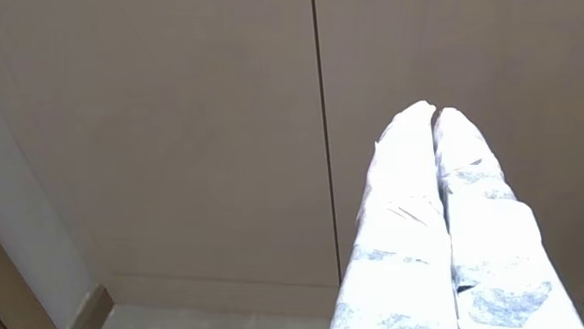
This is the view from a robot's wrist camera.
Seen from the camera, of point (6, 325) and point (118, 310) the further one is point (118, 310).
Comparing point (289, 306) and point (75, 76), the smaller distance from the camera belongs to point (75, 76).
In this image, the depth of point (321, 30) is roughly 73.5 cm.
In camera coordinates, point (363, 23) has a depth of 71.7 cm.
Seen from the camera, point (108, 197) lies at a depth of 101.8 cm.
